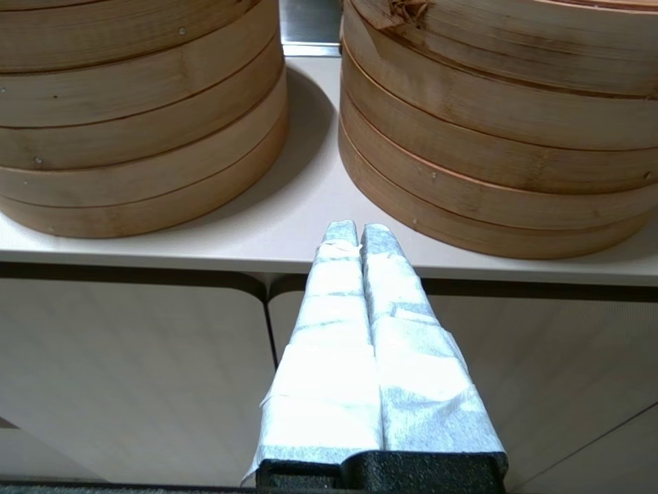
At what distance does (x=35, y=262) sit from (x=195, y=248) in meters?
0.119

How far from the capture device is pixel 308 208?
33.5 centimetres

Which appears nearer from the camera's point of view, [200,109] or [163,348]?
[200,109]

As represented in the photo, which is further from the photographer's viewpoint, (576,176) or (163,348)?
(163,348)

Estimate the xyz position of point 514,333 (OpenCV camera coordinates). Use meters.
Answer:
(0.147, 0.069, 0.355)

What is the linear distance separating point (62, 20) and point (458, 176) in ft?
0.718

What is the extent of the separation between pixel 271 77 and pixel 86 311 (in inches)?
9.32

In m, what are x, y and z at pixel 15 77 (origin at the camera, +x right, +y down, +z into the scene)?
(-0.153, -0.082, 0.214)

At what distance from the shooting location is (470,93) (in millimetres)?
232

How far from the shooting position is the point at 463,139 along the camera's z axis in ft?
0.828

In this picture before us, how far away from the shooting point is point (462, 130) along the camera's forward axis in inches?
9.80

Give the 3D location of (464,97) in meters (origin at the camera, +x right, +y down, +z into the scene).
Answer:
(0.071, -0.078, 0.234)

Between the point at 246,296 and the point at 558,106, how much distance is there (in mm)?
231

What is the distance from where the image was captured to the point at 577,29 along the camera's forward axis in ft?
0.628

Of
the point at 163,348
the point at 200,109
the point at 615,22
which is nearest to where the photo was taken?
the point at 615,22

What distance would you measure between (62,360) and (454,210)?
0.397m

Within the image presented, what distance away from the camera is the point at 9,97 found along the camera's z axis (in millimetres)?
222

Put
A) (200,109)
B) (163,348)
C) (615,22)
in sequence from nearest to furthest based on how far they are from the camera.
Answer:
(615,22), (200,109), (163,348)

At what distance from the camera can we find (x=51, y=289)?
1.097 feet

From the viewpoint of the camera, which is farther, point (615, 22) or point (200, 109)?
point (200, 109)

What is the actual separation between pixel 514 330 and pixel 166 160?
28.5cm

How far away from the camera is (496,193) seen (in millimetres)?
271

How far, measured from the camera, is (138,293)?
0.332 m
